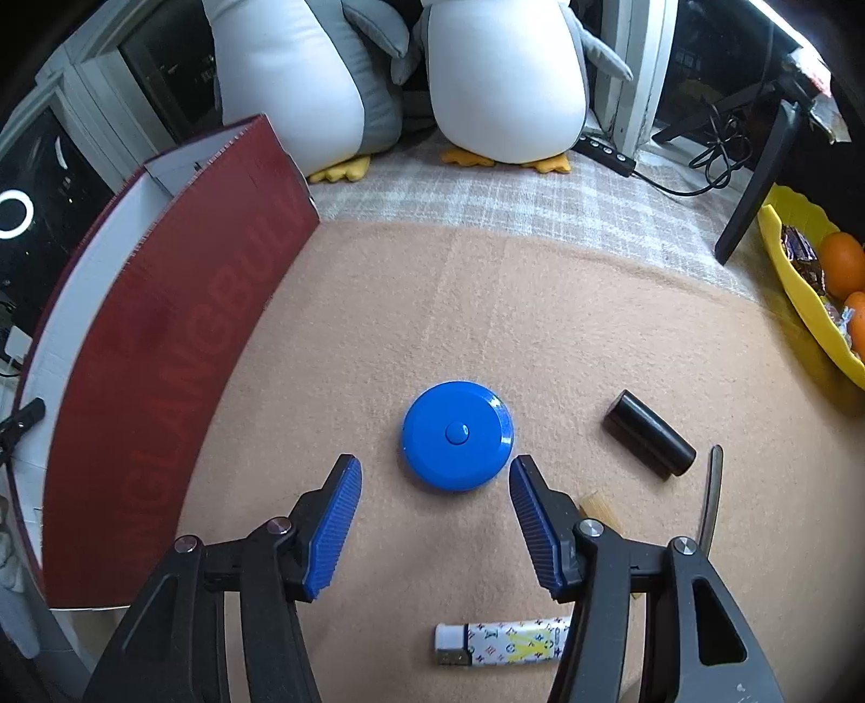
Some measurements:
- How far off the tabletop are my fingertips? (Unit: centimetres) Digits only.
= 2.5
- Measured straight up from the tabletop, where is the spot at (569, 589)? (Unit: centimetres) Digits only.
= 8.0
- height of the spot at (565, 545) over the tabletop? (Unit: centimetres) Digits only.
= 7.5
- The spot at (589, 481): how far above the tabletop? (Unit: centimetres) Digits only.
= 0.0
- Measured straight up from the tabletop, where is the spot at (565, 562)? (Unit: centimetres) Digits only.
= 7.7
